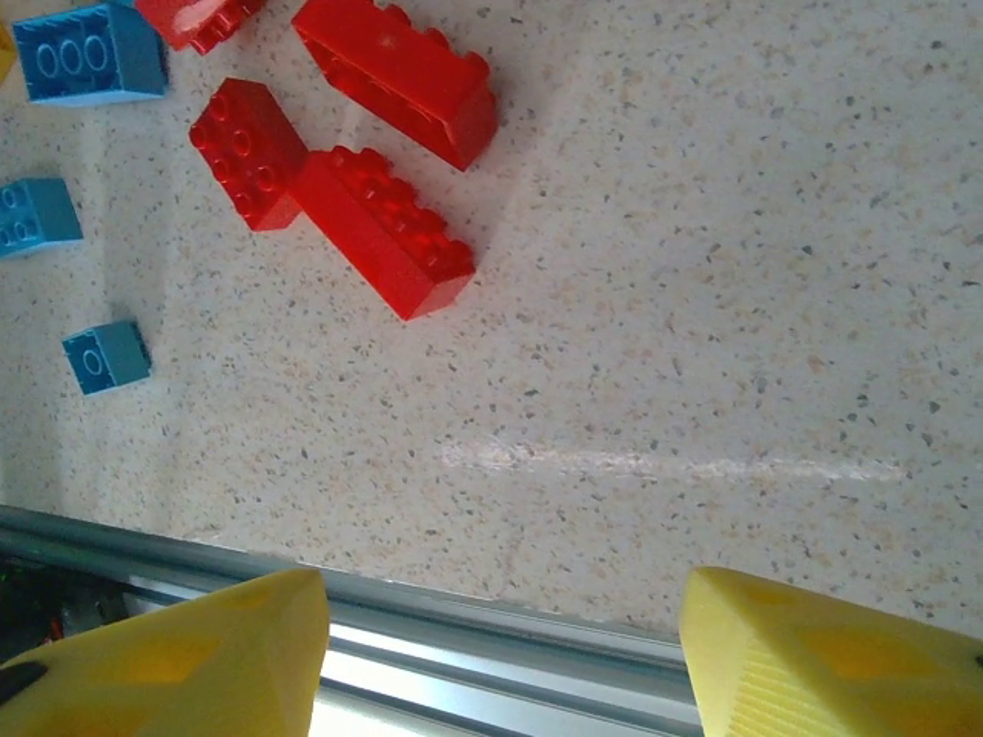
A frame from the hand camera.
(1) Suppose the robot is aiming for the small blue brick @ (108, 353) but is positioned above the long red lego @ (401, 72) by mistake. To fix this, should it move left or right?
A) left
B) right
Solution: A)
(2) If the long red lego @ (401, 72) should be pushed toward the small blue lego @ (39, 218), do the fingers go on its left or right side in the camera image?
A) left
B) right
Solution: B)
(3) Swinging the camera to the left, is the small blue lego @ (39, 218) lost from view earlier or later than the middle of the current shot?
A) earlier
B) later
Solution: B)
